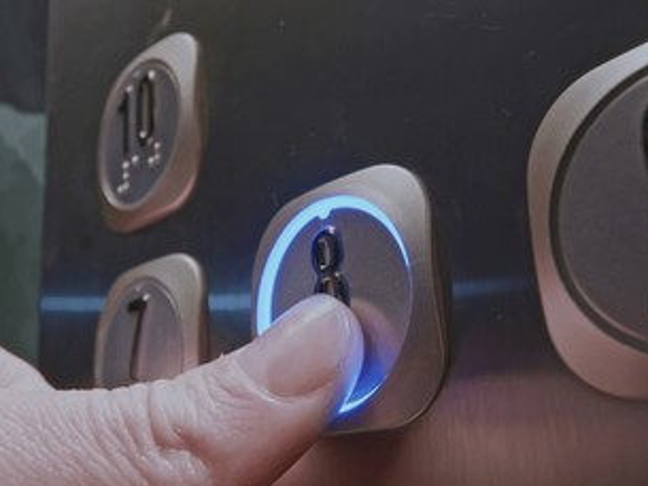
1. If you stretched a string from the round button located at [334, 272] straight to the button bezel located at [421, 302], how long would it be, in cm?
2.0 centimeters.
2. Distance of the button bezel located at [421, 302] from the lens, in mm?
207 millimeters.
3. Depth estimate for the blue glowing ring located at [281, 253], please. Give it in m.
0.234 meters.
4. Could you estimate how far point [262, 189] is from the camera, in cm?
23.9 centimeters.
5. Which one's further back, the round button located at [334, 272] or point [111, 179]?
Point [111, 179].
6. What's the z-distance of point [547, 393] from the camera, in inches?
7.6 inches.
